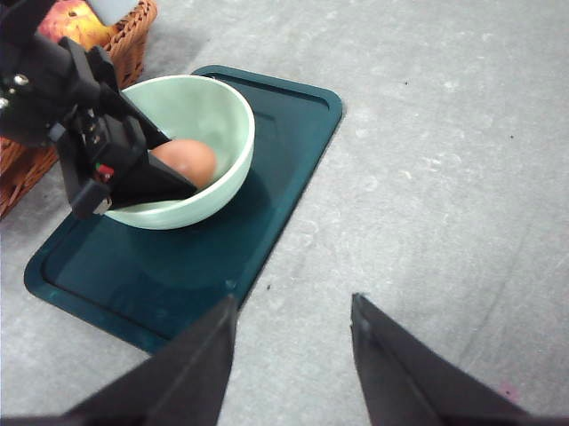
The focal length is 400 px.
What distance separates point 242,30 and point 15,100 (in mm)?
303

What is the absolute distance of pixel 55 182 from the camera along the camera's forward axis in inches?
13.80

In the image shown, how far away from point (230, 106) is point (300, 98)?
100 millimetres

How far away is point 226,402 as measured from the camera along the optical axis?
0.803 ft

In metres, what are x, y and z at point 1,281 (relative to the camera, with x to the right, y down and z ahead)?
(-0.217, 0.052, 0.301)

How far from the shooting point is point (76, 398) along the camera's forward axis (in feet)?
0.826

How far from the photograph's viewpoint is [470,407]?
0.225 feet

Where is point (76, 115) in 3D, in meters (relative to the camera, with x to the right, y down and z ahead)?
(-0.121, -0.054, 0.227)

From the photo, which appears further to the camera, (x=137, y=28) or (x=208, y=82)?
(x=137, y=28)

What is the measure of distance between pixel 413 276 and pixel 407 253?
0.060ft

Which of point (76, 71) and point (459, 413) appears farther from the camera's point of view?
point (76, 71)

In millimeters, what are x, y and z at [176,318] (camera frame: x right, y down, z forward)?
(-78, 72, 272)

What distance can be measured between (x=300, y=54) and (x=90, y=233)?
0.892 ft

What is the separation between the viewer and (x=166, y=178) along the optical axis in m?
0.256

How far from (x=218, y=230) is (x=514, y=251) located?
0.214 metres

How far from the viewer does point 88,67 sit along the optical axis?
9.38 inches

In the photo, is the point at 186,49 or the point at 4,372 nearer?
the point at 4,372

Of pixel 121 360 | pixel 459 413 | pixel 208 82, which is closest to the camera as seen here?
pixel 459 413

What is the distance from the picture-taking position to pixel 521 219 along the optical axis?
296mm

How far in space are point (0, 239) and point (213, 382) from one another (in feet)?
1.021

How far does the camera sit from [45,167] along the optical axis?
1.155ft

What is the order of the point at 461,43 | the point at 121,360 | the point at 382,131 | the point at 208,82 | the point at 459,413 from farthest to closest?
the point at 461,43
the point at 382,131
the point at 208,82
the point at 121,360
the point at 459,413

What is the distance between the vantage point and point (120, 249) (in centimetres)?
30.5
